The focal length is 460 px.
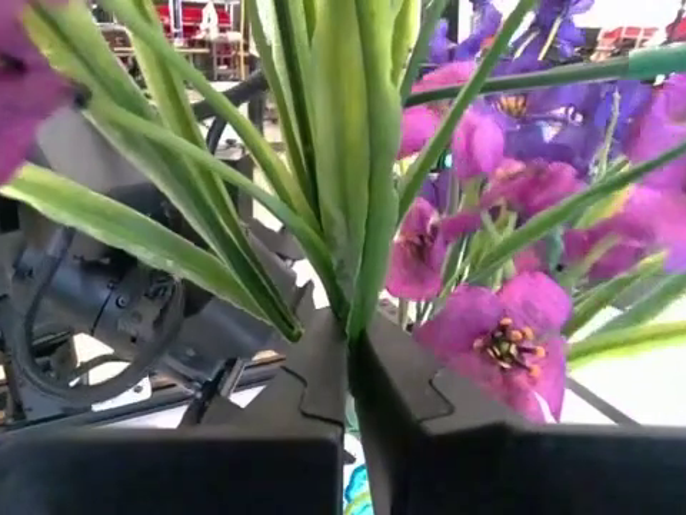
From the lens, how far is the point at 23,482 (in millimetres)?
33

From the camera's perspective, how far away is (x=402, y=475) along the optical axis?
0.229ft

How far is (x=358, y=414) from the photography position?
0.095m

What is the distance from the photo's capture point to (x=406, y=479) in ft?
0.225

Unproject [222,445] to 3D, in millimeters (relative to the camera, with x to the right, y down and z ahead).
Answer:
(-9, 14, 33)

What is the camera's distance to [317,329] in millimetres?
92

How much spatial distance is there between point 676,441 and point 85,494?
4.6 centimetres

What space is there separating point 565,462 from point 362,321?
0.199 ft

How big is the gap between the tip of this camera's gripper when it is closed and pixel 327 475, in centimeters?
7.5

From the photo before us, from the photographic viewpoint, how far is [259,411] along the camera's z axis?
2.37 inches

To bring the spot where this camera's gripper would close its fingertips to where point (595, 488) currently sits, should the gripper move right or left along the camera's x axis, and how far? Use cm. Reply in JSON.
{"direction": "right", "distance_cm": 2.0}

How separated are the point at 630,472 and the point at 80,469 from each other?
0.042 metres

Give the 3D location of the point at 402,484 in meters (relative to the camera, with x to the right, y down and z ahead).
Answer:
(0.009, 0.034, 0.070)

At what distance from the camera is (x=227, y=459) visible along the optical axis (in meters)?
0.034

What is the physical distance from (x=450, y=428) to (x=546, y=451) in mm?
22

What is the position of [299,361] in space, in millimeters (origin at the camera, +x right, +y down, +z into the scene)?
(-7, 17, 77)

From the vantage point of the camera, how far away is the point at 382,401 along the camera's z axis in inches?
3.09

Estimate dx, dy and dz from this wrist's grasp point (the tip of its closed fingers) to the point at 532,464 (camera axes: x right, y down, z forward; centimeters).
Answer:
(1.6, -0.1, -7.1)

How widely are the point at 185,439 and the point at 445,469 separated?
0.111 feet

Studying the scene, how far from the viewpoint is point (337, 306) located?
10.6 centimetres

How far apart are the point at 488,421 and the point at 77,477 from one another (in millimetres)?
48
